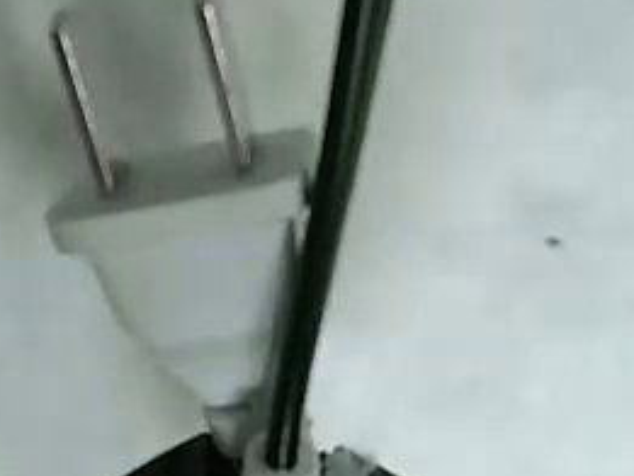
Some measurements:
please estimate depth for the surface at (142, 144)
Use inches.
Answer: 5 in
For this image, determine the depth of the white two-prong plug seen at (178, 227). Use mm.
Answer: 100 mm
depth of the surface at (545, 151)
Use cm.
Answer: 12 cm
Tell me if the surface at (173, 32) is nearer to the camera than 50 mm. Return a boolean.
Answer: false
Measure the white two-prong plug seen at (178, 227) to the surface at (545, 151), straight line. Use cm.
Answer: 4 cm
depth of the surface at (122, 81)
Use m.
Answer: 0.12 m
